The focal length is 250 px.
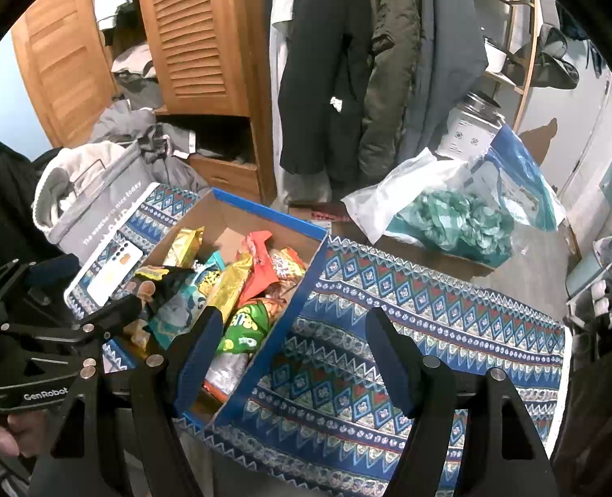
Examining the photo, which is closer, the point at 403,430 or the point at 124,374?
the point at 124,374

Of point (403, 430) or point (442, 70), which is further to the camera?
point (442, 70)

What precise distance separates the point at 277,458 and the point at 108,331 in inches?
11.29

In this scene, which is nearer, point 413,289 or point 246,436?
point 246,436

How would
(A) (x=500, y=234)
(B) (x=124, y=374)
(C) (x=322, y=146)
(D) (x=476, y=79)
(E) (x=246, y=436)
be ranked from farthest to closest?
(C) (x=322, y=146)
(A) (x=500, y=234)
(D) (x=476, y=79)
(E) (x=246, y=436)
(B) (x=124, y=374)

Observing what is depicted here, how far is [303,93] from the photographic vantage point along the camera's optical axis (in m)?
0.492

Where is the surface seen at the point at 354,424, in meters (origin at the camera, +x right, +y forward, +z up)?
(0.073, 0.290, -0.252)

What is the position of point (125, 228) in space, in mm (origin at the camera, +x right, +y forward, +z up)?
(-441, 496, 50)

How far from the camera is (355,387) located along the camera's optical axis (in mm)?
322

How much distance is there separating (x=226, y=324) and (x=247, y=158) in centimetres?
93.9

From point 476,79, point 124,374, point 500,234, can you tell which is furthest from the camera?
point 500,234

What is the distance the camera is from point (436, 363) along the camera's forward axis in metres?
0.075

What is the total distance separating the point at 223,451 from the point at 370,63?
768mm

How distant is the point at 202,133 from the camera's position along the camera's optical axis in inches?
37.35

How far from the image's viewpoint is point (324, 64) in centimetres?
43.2

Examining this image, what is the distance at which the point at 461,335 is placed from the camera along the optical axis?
364 mm

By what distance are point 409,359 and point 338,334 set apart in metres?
0.292

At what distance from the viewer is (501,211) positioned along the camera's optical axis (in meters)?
0.410

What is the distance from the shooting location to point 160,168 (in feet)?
2.646

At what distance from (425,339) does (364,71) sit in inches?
21.43

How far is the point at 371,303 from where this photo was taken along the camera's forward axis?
0.393 metres

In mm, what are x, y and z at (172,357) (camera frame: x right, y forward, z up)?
(-48, 76, -40)

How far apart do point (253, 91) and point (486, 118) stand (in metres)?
0.695
